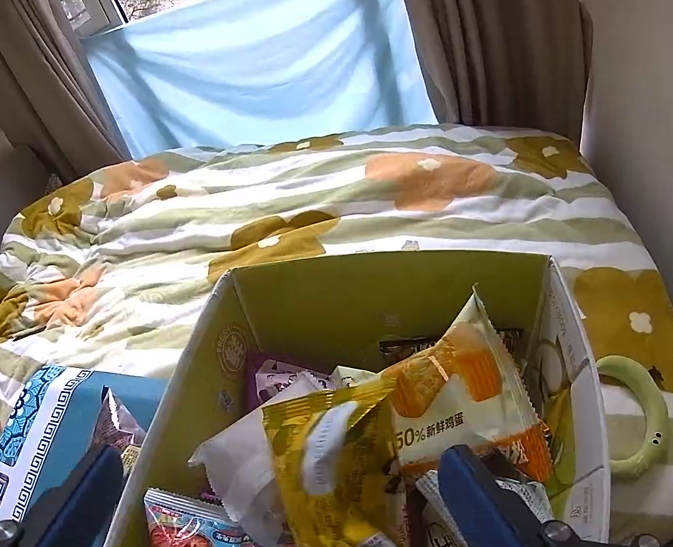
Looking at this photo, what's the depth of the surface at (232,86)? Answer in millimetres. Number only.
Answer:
1222
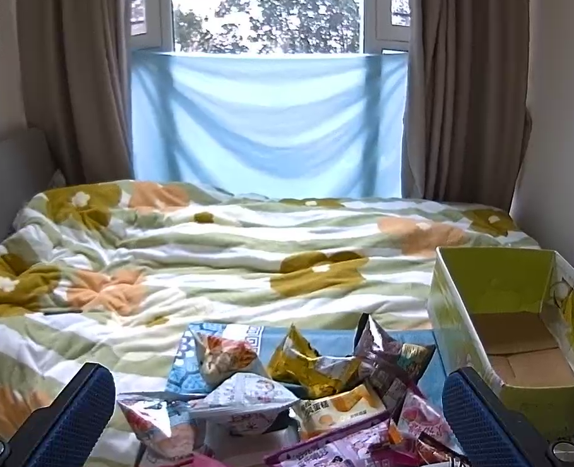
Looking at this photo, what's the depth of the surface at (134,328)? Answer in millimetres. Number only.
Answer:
914
